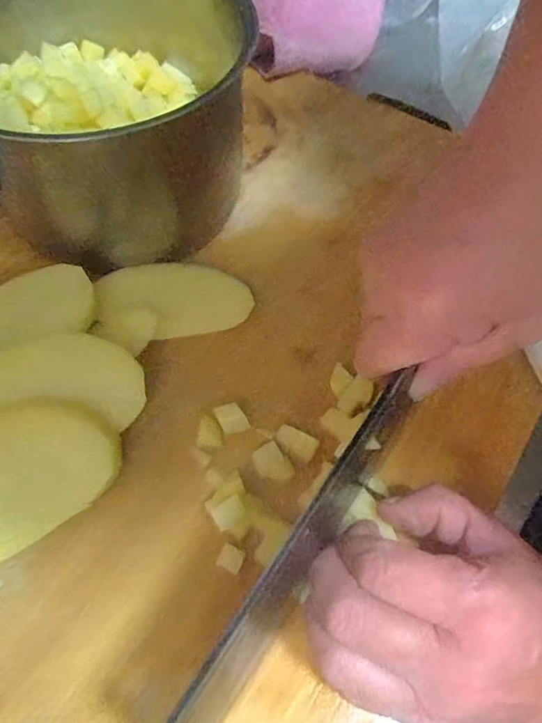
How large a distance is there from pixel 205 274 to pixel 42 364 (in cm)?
11.1

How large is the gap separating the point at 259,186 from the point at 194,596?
0.268 m

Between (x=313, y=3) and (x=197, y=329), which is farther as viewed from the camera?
(x=313, y=3)

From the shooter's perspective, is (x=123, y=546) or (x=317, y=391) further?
(x=317, y=391)

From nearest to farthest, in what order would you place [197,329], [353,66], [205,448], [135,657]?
[135,657] < [205,448] < [197,329] < [353,66]

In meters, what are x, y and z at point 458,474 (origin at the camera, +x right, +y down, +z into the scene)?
(0.097, 0.059, 0.263)

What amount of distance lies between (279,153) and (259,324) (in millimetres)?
158

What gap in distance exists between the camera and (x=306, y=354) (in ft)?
0.971

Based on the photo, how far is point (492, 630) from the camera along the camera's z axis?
0.551 ft

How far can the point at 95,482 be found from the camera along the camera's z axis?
0.798 ft

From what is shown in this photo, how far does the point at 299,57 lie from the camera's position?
0.420 meters

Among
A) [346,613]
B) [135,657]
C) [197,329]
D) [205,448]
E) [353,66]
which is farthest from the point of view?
[353,66]

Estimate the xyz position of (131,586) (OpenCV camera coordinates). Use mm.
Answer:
(-65, 105, 236)

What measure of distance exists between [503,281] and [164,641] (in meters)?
0.204

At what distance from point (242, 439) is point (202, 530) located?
0.163 feet

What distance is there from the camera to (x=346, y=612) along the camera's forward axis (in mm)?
181

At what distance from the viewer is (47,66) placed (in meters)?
0.314

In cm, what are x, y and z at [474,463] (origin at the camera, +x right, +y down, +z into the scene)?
(10.6, 5.3, 26.6)

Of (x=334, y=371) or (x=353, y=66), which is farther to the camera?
(x=353, y=66)

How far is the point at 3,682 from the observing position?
216 millimetres

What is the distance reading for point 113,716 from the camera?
0.211 metres

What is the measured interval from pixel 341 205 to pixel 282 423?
17.0 centimetres

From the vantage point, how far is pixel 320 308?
31.1 cm
